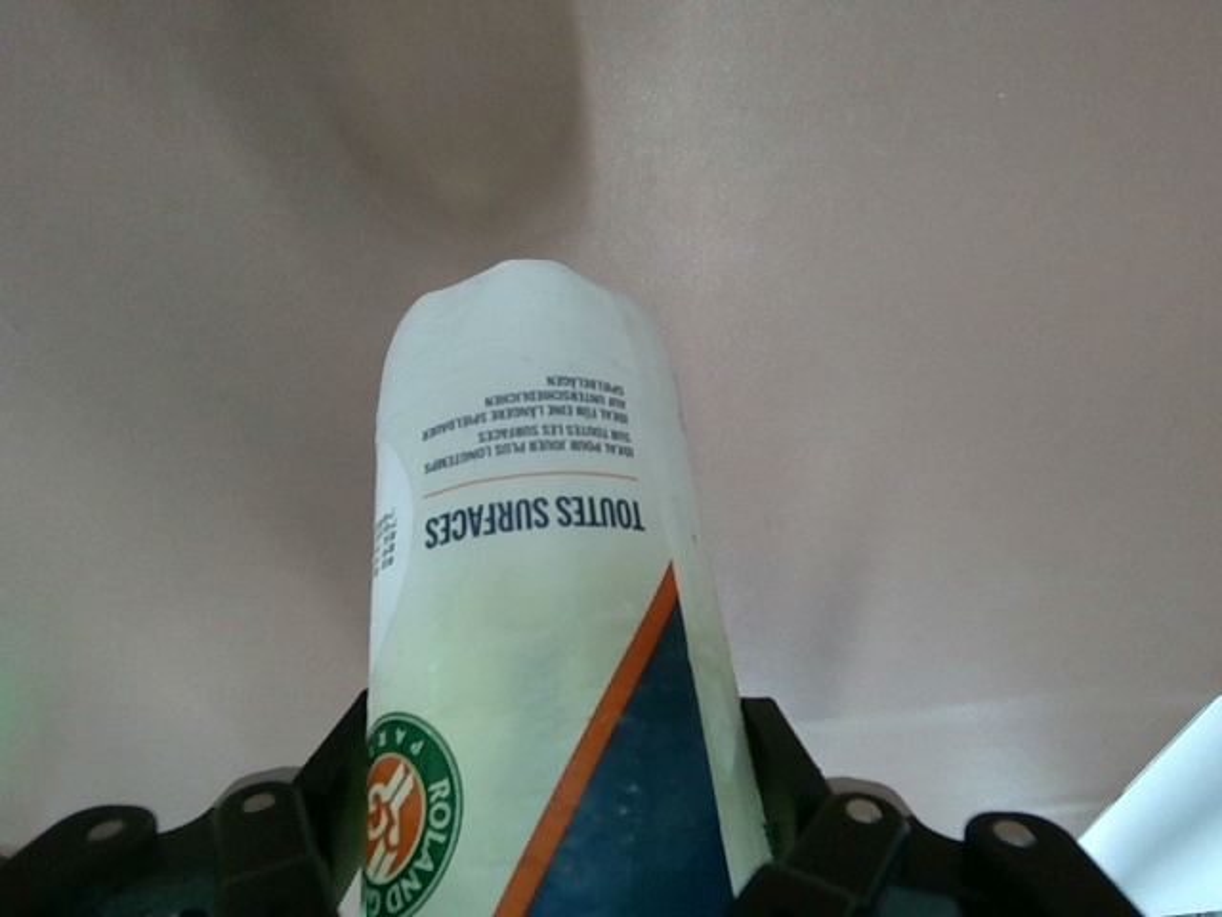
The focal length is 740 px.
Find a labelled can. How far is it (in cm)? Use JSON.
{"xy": [562, 763], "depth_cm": 10.9}
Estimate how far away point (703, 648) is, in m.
0.127
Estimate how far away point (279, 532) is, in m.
0.339
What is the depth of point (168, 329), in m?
0.261
